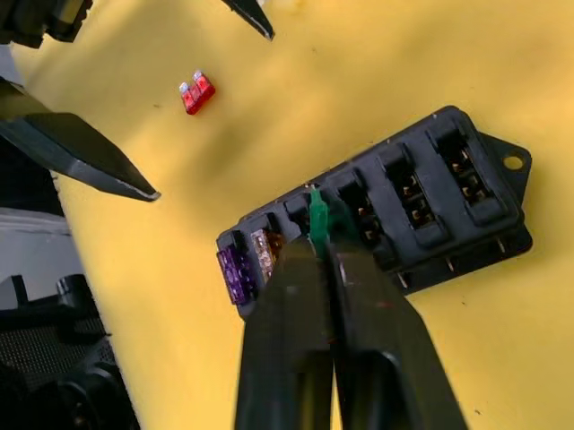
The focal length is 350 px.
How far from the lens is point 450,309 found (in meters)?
0.11

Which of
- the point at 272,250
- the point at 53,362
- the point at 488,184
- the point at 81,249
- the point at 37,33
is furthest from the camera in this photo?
the point at 53,362

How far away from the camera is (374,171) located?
0.347ft

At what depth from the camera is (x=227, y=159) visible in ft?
0.52

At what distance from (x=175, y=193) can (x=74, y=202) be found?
8.3 cm

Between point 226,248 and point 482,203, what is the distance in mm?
80

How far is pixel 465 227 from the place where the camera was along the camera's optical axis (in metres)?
0.09

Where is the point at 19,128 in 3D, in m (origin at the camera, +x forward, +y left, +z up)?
(0.125, 0.098, 0.031)

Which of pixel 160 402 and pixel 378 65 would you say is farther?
pixel 160 402

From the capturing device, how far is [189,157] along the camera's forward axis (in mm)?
171

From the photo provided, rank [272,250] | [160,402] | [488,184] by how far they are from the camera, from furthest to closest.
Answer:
[160,402] → [272,250] → [488,184]

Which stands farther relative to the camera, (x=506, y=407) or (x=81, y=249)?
(x=81, y=249)

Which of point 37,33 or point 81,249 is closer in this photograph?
point 37,33

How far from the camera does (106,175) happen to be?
0.13 metres

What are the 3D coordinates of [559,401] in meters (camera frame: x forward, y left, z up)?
(0.096, -0.074, -0.052)

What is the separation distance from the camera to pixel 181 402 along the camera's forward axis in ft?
0.52

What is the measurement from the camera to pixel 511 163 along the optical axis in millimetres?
105

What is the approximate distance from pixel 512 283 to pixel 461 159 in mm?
43

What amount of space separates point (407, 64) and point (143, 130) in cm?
13.7

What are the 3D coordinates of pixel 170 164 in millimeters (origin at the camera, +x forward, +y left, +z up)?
(176, 60, 25)

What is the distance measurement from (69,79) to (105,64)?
0.04 meters

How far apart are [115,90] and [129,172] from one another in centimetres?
9.5

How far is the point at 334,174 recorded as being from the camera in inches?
4.40
